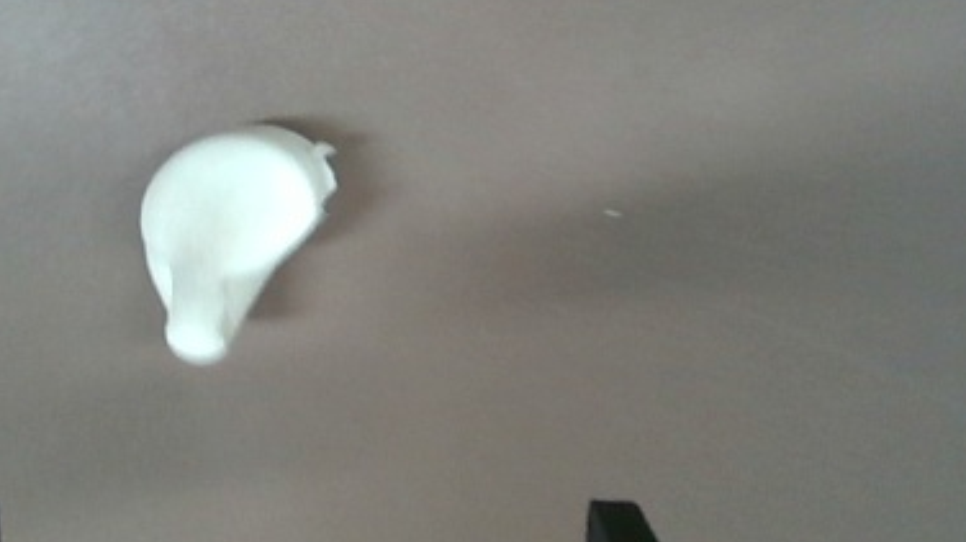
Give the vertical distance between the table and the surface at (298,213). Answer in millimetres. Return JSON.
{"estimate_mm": 27}
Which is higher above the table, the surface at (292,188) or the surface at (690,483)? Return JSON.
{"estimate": "surface at (292,188)"}
